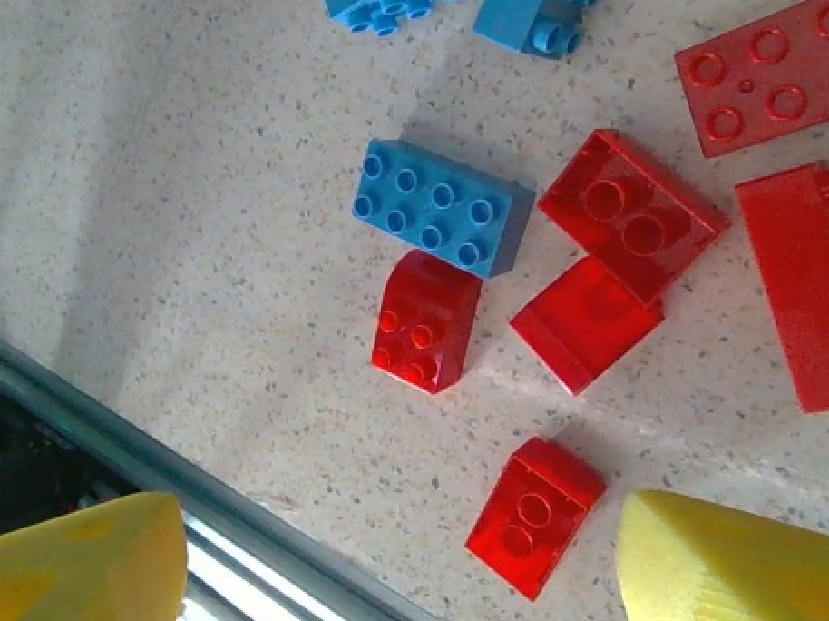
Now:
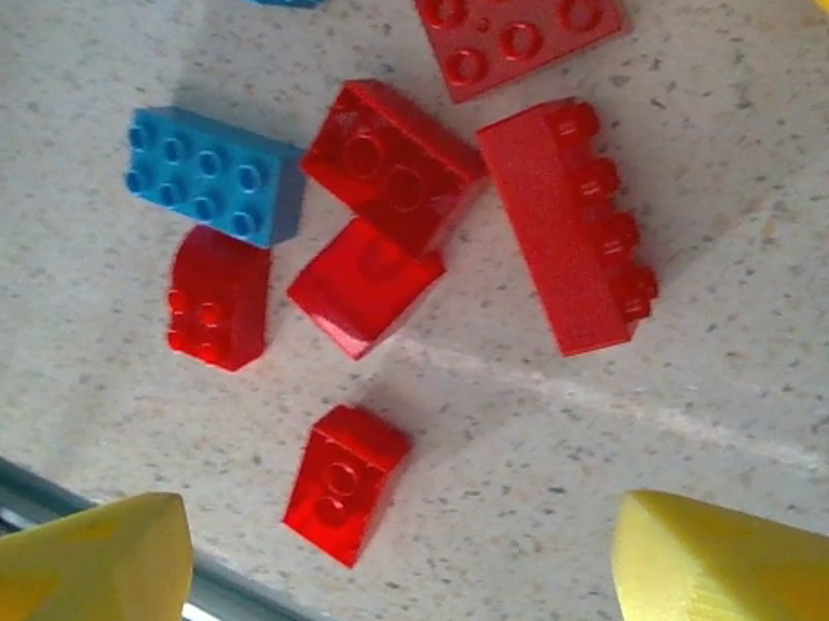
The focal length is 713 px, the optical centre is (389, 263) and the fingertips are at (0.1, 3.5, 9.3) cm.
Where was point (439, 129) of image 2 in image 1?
[679, 182]
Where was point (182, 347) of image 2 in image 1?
[385, 365]
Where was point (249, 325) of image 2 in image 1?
[453, 351]
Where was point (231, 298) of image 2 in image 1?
[442, 323]
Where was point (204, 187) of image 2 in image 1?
[432, 217]
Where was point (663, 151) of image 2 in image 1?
out of view
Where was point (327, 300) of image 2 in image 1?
[550, 334]
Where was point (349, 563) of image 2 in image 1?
[531, 596]
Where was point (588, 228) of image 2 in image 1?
out of view
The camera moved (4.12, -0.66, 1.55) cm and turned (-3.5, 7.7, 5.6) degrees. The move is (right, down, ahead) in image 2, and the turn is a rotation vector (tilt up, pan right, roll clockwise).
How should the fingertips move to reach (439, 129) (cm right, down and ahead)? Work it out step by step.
Match in image 1: (679, 182)
Lens distortion: small
With the camera's turn undone = (679, 182) rotated by (3.5, -7.7, -5.6) degrees = (564, 119)
Disparity in x = 564 − 439 = 125 px
Pixels from centre = 564 − 389 = 175 px
Depth = (focal length × move right − pixels from centre × move ahead) ÷ disparity = (713 × 4.12 − 175 × 1.55) ÷ 125 = (2937.56 − 271.25) ÷ 125 = 2666.31 ÷ 125 = 21.3 cm
Right of the camera = (x − centre x) × depth ÷ focal length = (439 − 389) × 21.3 ÷ 713 = 1.5 cm
Down from the camera = (y − centre y) × depth ÷ focal length = (129 − 263) × 21.3 ÷ 713 = -4.0 cm
From the fingertips = (right, down, depth) − fingertips = (1.5, -4.0, 21.3) − (0.1, 3.5, 9.3) = (1.4, -7.5, 12.0) cm
Would closing now pinch that exact spot? no
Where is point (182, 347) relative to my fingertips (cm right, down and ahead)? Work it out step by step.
Match in image 1: (385, 365)
Lens distortion: small
With the camera's turn undone = (385, 365) rotated by (3.5, -7.7, -5.6) degrees = (297, 326)
Disparity in x = 297 − 182 = 115 px
Pixels from centre = 297 − 389 = -92 px
Depth = (focal length × move right − pixels from centre × move ahead) ÷ disparity = (713 × 4.12 − (-92) × 1.55) ÷ 115 = (2937.56 − (-142.6)) ÷ 115 = 3080.16 ÷ 115 = 26.8 cm
Right of the camera = (x − centre x) × depth ÷ focal length = (182 − 389) × 26.8 ÷ 713 = -7.8 cm
Down from the camera = (y − centre y) × depth ÷ focal length = (347 − 263) × 26.8 ÷ 713 = 3.2 cm
From the fingertips = (right, down, depth) − fingertips = (-7.8, 3.2, 26.8) − (0.1, 3.5, 9.3) = (-7.9, -0.3, 17.5) cm
Would closing now pinch that exact spot? no
